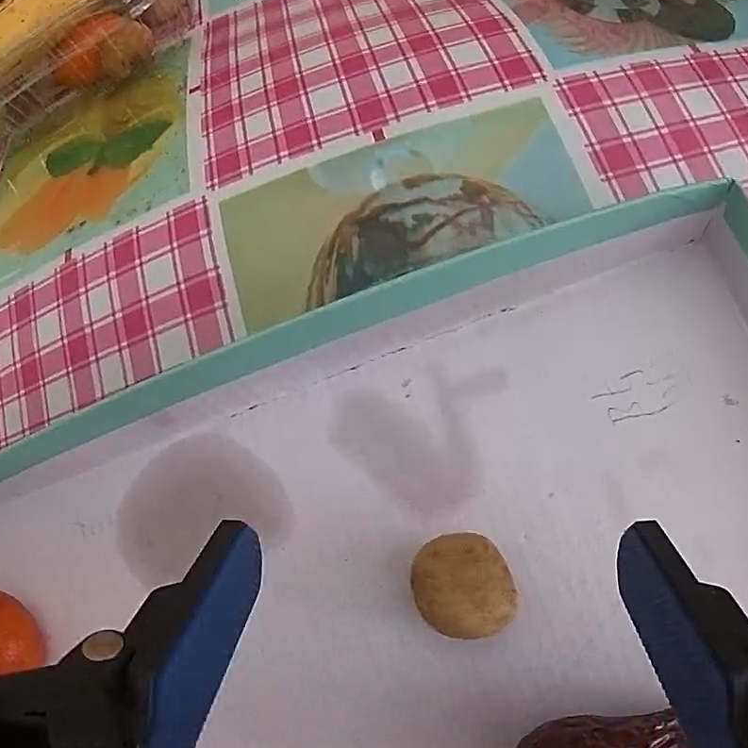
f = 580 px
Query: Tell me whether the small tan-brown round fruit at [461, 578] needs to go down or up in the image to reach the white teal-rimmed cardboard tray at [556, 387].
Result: up
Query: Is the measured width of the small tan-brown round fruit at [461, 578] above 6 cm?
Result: no
